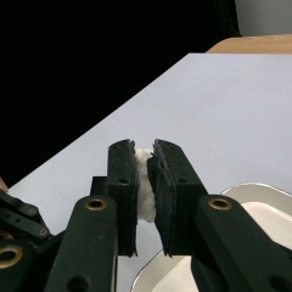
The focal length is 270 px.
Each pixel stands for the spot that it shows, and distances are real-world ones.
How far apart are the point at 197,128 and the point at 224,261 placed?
0.318 m

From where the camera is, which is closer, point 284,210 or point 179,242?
point 179,242

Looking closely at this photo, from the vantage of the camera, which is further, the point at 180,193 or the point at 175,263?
the point at 175,263

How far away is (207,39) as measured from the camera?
1294 mm

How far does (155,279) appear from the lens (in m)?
0.219

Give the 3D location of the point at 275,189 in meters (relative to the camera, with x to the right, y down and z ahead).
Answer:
(0.102, 0.034, 0.220)

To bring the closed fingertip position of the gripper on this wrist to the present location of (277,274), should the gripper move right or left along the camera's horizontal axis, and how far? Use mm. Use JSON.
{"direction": "right", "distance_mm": 25}

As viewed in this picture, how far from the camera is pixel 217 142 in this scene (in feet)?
1.066

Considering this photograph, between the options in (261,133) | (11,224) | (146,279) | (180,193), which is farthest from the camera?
(261,133)

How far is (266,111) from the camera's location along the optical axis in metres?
0.331

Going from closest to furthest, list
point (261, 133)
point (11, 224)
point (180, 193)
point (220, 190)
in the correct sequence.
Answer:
point (180, 193) → point (11, 224) → point (220, 190) → point (261, 133)

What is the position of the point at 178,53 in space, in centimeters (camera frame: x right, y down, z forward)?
(14.8, -43.0, 125.4)

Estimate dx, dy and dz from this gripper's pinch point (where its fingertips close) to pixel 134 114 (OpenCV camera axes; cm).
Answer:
(-2.0, -6.3, 37.0)

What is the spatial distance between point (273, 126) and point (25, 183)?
40.1cm

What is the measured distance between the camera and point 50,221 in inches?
13.68

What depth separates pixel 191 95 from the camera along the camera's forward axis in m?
0.443

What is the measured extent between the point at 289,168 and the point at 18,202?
9.51 inches

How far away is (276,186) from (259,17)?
4.001 ft

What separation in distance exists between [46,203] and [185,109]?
0.255 metres

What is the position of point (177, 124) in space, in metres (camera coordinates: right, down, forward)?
(0.045, -0.031, 0.395)

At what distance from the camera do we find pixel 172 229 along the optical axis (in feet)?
0.261

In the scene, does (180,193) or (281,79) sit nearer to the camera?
(180,193)

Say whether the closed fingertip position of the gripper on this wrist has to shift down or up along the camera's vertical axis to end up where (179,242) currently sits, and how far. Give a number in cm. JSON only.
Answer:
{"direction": "down", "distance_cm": 2.3}

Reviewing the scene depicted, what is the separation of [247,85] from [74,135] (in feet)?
2.922

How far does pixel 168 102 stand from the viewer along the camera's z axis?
18.10 inches

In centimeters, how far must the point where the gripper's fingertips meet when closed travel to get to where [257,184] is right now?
15.4

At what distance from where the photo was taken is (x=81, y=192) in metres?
0.368
